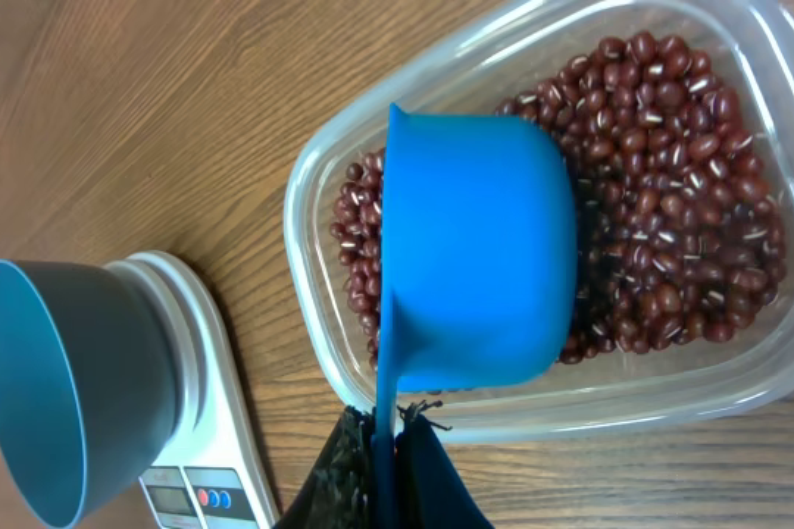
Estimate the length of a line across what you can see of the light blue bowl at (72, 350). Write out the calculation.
Real size ~ 13.7 cm
Edges: (53, 264), (104, 502)
Size in the image = sqrt((104 - 53)**2 + (502 - 264)**2) = 243 px
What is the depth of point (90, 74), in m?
0.407
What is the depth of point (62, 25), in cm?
42.7
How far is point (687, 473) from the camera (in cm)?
17.9
